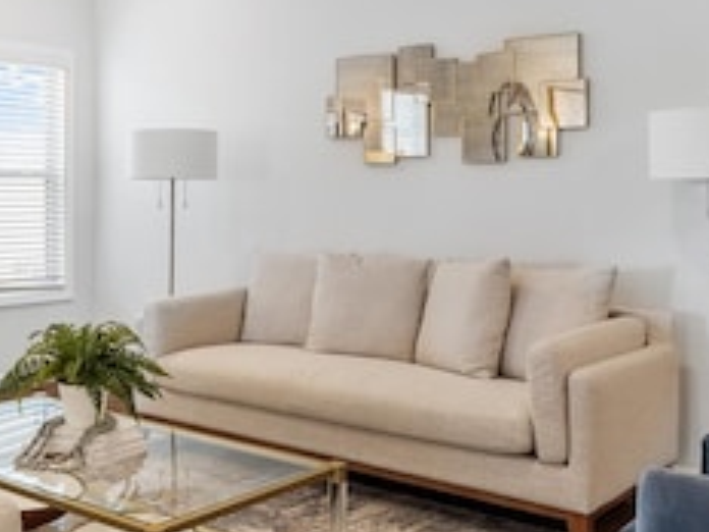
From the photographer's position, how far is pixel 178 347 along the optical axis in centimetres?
460

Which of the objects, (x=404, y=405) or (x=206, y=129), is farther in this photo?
(x=206, y=129)

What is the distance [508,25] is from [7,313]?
10.7 feet

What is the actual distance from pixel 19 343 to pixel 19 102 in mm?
1486

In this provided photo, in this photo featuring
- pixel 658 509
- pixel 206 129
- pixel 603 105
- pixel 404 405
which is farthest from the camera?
pixel 206 129

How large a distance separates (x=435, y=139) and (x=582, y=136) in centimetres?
69

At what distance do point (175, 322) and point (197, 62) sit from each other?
1799 millimetres

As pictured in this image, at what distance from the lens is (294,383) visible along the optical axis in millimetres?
4025

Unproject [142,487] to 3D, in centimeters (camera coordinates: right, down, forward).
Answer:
(-60, 62, 270)

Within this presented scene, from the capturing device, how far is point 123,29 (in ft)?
19.3

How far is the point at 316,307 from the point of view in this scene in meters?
4.67

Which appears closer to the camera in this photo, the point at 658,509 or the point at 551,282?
the point at 658,509

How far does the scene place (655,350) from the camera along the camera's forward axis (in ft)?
13.1

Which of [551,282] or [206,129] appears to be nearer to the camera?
[551,282]

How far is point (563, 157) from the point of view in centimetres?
453

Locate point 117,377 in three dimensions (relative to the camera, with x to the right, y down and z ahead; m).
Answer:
(-0.74, 0.34, 2.93)

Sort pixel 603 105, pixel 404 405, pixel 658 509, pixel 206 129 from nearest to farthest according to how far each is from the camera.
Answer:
pixel 658 509 < pixel 404 405 < pixel 603 105 < pixel 206 129

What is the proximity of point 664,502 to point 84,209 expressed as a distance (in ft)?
15.8

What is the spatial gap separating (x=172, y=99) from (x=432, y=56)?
1.73 m

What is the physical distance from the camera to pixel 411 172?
4.94 m

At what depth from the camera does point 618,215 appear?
442 centimetres

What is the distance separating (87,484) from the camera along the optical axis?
2666 millimetres

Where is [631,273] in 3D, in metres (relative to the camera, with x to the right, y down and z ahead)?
(1.13, 0.02, 4.40)
